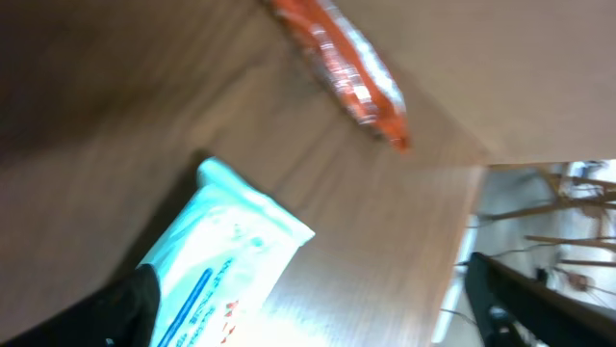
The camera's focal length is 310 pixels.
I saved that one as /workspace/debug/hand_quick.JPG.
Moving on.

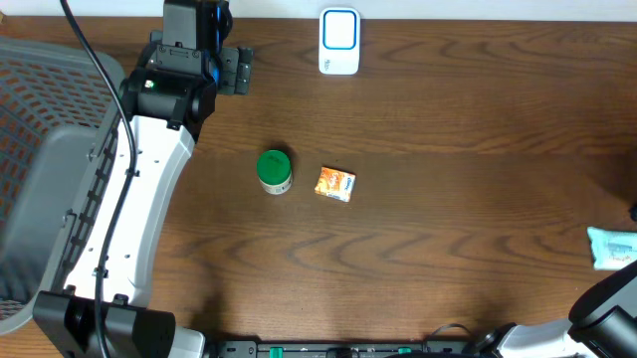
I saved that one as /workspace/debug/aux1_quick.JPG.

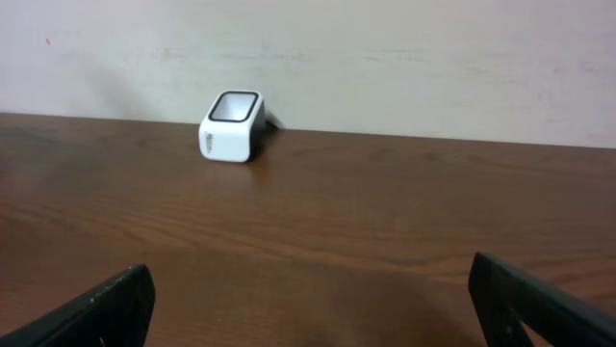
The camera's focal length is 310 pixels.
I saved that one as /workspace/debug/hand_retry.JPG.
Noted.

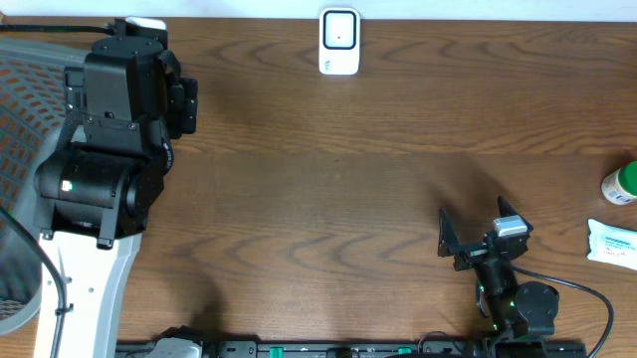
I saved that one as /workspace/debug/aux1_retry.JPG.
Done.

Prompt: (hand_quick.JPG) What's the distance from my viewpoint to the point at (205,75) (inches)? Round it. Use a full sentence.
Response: In camera coordinates, the point at (205,75) has a depth of 8 inches.

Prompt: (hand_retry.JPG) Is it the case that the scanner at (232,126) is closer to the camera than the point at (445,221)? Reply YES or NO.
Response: NO

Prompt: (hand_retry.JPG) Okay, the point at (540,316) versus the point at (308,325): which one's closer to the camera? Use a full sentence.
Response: When the point at (540,316) and the point at (308,325) are compared by distance to the camera, the closer is the point at (540,316).

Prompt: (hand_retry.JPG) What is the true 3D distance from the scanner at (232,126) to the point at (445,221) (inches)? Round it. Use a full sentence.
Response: Measured point to point, the scanner at (232,126) and the point at (445,221) are 13 inches apart.

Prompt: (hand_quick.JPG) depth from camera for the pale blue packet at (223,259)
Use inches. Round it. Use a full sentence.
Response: In camera coordinates, the pale blue packet at (223,259) has a depth of 8 inches.

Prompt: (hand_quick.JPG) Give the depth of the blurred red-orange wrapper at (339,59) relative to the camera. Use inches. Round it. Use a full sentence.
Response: The distance between the lens and the blurred red-orange wrapper at (339,59) is 10 inches.

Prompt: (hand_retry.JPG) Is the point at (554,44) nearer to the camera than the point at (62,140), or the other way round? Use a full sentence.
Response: The point at (62,140) and the point at (554,44) differ in depth, and the closer of them is the point at (554,44).

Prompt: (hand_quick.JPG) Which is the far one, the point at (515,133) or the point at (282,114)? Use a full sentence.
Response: Ranking the point at (515,133) and the point at (282,114) by depth, the farther comes out as the point at (515,133).

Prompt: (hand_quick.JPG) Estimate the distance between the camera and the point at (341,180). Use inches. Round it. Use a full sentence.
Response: The photo places the point at (341,180) at a depth of 10 inches.

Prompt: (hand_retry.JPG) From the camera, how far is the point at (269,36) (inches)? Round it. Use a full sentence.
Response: The depth of the point at (269,36) is 22 inches.

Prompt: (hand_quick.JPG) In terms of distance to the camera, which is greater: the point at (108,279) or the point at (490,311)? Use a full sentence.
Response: Of the pair the point at (108,279) and the point at (490,311), the one farther out is the point at (108,279).

